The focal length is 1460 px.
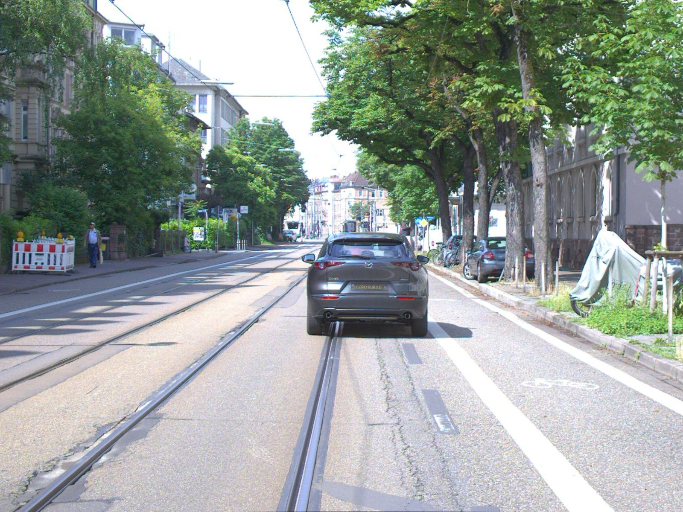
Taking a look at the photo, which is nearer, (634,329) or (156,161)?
(634,329)

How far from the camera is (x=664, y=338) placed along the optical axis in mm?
20669

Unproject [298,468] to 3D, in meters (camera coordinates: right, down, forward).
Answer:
(-0.28, 1.37, 9.53)

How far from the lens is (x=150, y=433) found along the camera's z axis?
36.3ft

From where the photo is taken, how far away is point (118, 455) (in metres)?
10.1

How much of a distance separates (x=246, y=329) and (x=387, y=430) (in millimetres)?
11897

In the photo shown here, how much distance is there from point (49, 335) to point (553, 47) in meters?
18.5

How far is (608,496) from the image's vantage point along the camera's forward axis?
8.68 metres

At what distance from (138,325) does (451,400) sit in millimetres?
10969

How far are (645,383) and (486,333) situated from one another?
7.24 metres

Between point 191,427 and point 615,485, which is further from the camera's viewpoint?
point 191,427

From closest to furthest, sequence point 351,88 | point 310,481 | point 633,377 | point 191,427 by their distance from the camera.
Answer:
point 310,481 → point 191,427 → point 633,377 → point 351,88

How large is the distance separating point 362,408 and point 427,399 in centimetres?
98

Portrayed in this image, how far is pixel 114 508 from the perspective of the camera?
26.8ft

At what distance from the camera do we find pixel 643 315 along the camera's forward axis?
2183cm

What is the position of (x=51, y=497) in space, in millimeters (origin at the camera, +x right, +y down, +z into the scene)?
(-1692, 1400, 8564)

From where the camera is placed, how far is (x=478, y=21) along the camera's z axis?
4066 centimetres

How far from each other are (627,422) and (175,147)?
6419 cm

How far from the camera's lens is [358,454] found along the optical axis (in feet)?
33.5

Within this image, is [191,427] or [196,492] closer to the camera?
[196,492]

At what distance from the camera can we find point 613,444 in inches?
428

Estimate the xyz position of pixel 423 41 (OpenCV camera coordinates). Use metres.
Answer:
(2.52, -6.57, 44.94)

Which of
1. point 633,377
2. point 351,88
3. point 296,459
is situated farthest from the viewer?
point 351,88
